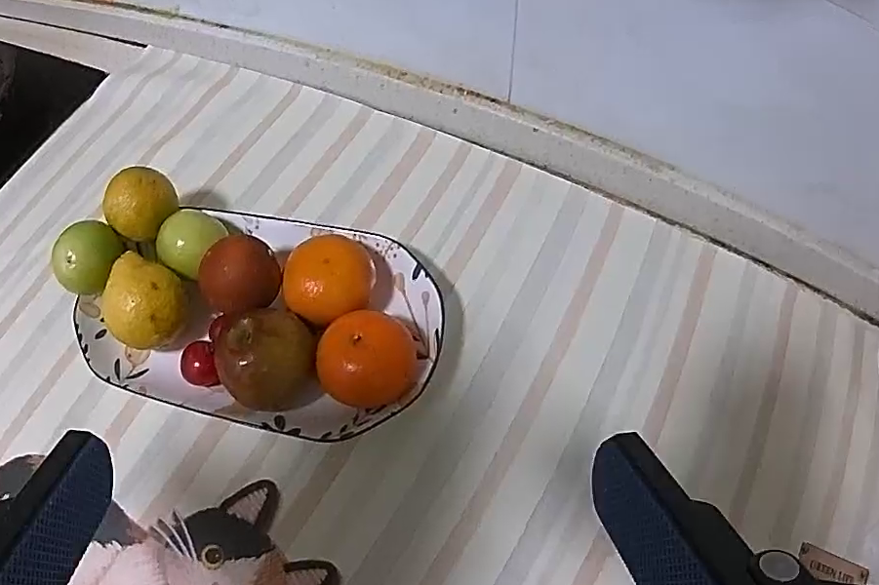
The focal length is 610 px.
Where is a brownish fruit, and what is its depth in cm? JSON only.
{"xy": [264, 355], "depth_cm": 35.0}
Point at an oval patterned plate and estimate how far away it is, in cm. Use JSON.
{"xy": [405, 289], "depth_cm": 41.4}
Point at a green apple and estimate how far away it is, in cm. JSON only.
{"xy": [86, 250], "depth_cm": 39.1}
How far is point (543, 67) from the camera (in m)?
0.412
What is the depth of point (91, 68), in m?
0.633
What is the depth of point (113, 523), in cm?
36.1
